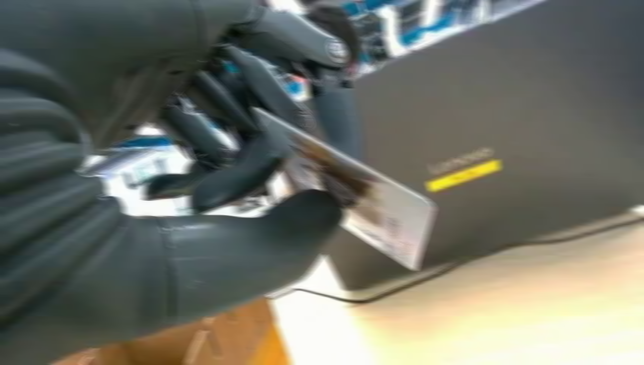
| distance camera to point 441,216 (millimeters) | 372 |
